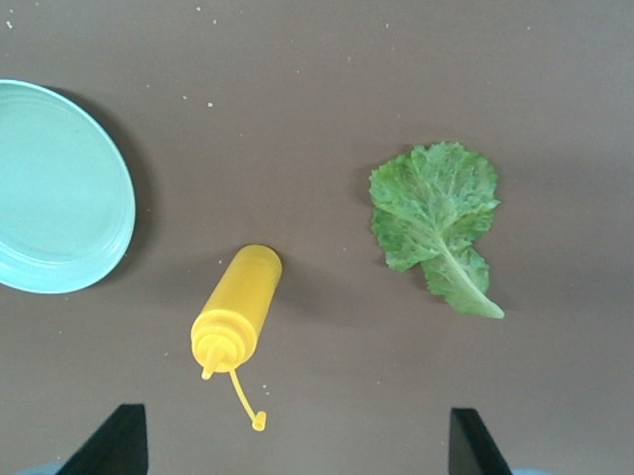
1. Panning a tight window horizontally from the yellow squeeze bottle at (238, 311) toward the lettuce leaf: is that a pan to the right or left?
right
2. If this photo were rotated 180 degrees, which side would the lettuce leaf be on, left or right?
left
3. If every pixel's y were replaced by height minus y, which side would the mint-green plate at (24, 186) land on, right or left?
left
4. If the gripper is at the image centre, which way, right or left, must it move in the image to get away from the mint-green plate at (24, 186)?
right
